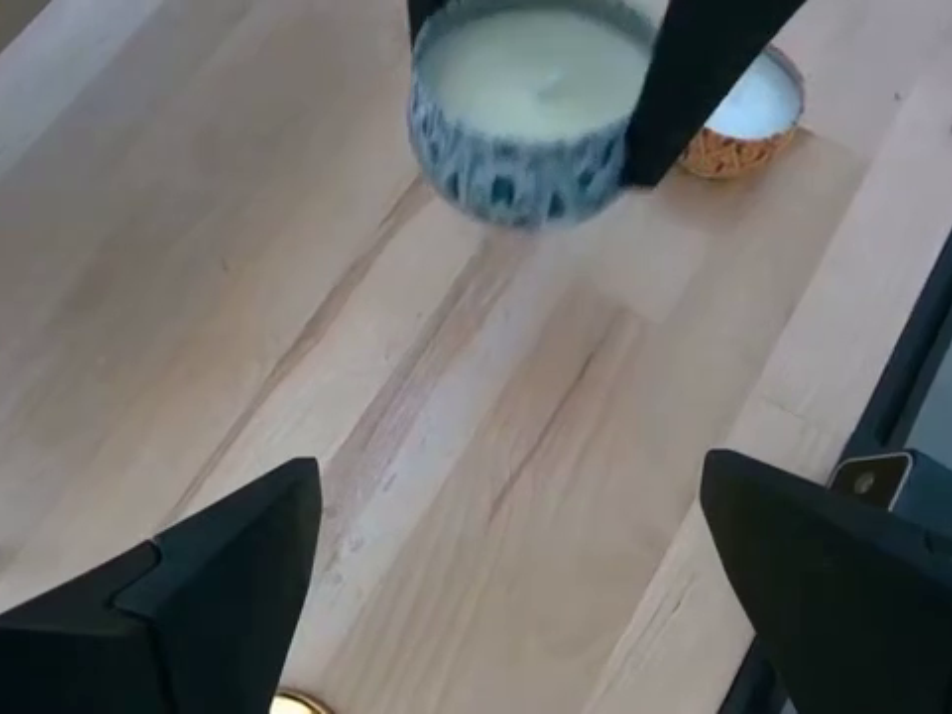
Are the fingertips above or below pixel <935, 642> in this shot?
In the shot, the fingertips are above pixel <935, 642>.
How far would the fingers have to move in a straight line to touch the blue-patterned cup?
2.6 inches, roughly.
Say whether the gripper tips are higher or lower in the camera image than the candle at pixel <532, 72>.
The gripper tips are lower in the camera image.
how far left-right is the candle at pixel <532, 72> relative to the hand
About 0.4 inches right, I think.
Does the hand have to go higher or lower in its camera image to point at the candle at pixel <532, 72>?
Nudge it up.
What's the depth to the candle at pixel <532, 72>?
It's about 6.1 inches away.
